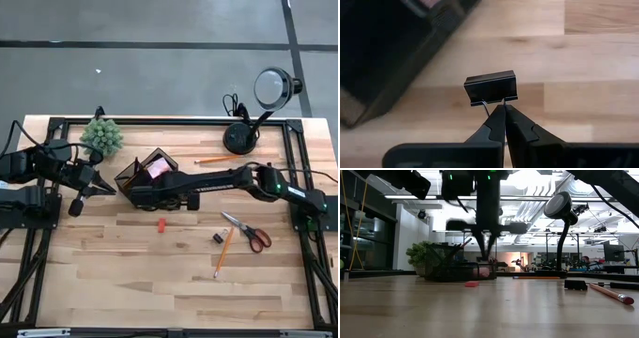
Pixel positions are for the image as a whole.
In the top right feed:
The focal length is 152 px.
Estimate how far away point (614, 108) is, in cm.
14.7
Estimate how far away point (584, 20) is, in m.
0.137
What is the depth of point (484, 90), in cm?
11.2
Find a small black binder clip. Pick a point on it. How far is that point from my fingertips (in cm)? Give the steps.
Where the fingertips would meet: pixel (507, 110), depth ≈ 10.9 cm
Small black binder clip: pixel (490, 87), depth ≈ 11.1 cm
Ahead = object depth - fingertip depth = 11.1 - 10.9 = 0.2 cm
Right of the fingertips ≈ -1.2 cm
Down from the fingertips ≈ -1.6 cm
Straight-line distance = √(ahead² + right² + down²) = √(0.2² + (-1.2)² + (-1.6)²) = 2.0 cm
